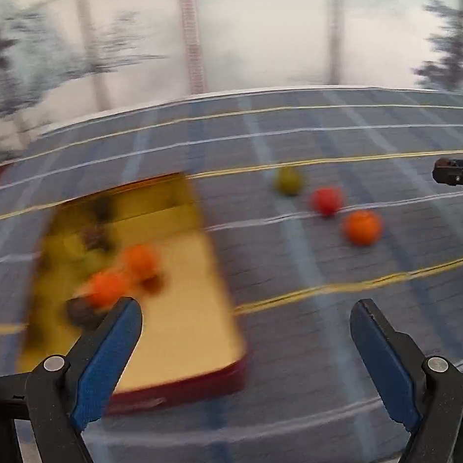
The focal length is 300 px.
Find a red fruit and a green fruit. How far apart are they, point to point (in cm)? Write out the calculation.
Red fruit: at (326, 201), depth ≈ 33.0 cm
Green fruit: at (288, 181), depth ≈ 36.0 cm
Gap across the image ≈ 4.6 cm
Depth gap = 36.0 − 33.0 = 3.0 cm
Distance = √(gap across the image² + depth gap²) = √(4.6² + 3.0²) = 5.5 cm
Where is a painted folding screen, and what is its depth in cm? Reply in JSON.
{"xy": [244, 7], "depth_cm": 82.4}
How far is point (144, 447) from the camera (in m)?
0.174
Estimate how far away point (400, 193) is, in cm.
36.5
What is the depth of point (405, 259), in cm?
28.4
